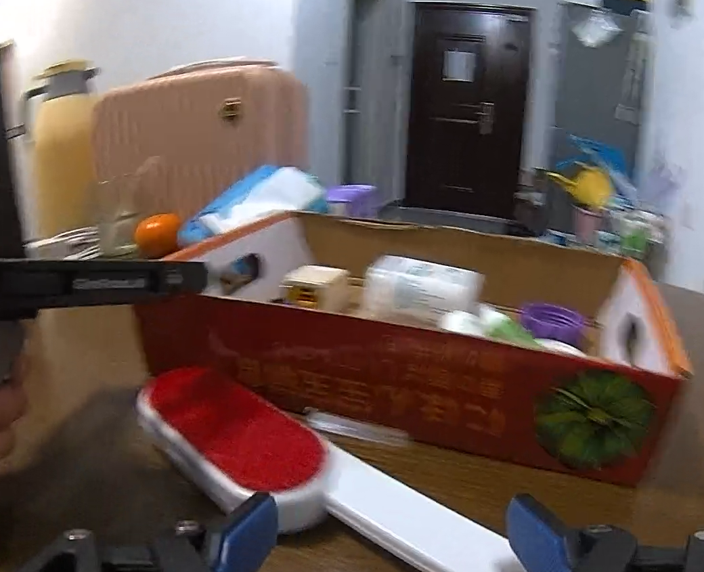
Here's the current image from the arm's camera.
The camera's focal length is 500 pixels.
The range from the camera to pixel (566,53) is 2.6 m.
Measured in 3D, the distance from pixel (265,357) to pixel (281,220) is 0.2 m.
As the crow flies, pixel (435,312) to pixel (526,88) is 4.6 m.
